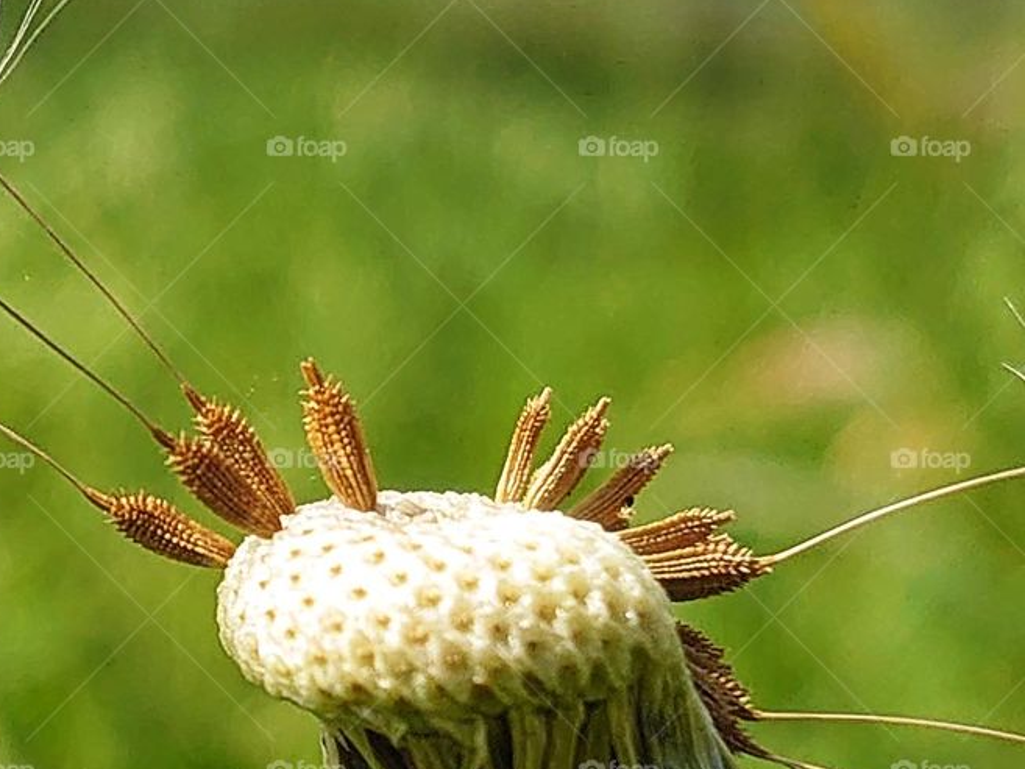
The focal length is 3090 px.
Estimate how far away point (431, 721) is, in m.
0.069
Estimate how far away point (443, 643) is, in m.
0.068
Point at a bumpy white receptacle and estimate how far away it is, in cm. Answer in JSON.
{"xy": [439, 612], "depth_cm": 6.8}
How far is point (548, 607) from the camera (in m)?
0.068
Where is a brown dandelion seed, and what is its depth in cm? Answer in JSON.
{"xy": [337, 440], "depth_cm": 7.4}
